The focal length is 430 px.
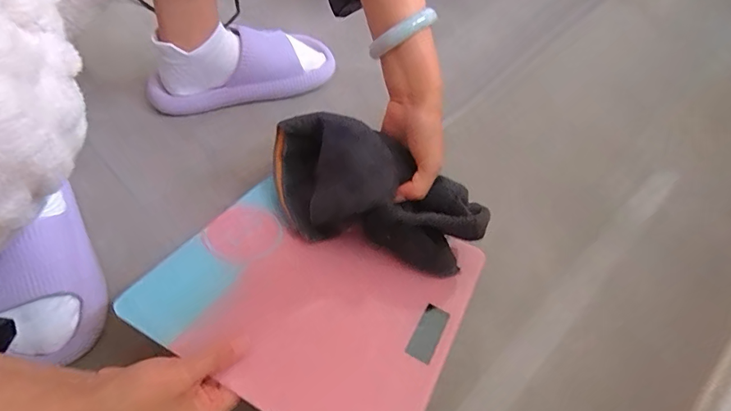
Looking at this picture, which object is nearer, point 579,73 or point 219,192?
point 219,192

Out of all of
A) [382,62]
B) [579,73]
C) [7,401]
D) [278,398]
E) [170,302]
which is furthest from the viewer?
[579,73]

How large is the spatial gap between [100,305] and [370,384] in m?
0.299

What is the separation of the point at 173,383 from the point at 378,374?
15.6 cm

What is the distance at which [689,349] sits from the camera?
39.4 centimetres

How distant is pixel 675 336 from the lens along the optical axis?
1.334 ft

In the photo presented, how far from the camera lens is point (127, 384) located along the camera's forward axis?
0.285 m

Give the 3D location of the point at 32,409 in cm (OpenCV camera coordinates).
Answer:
(-20.4, 12.5, 26.3)

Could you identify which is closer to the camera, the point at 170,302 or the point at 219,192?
the point at 170,302

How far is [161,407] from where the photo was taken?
284 millimetres

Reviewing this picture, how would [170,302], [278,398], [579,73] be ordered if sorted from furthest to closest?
[579,73] → [170,302] → [278,398]

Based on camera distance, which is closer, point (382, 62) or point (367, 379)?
point (367, 379)

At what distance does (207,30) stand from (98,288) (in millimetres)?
323

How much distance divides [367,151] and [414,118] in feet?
0.176

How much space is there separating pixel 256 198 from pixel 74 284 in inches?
7.93

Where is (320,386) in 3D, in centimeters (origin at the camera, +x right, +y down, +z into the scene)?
(-3.6, 14.4, 34.1)

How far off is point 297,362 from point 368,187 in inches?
6.30

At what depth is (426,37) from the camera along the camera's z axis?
387 millimetres

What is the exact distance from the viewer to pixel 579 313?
0.463 m

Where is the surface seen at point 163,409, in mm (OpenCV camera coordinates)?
(-134, 135, 284)

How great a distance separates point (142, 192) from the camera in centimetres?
54.6

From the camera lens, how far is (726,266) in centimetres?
49.0

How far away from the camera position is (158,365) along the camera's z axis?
29.9 cm
